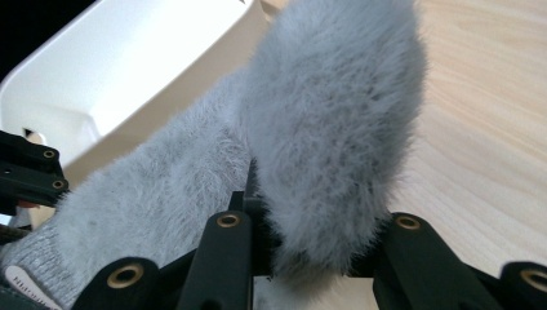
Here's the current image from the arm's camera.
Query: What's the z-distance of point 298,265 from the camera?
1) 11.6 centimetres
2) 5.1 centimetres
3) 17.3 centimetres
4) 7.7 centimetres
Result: 4) 7.7 centimetres
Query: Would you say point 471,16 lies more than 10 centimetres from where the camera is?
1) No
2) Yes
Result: 2) Yes
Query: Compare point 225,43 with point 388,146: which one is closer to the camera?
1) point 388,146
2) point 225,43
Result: 1) point 388,146
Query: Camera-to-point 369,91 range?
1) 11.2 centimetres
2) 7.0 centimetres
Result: 2) 7.0 centimetres
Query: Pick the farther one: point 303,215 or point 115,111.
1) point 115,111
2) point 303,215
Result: 1) point 115,111
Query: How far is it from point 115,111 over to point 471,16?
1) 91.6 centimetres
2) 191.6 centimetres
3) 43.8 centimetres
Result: 3) 43.8 centimetres
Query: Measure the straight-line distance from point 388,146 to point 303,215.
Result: 2.7 centimetres
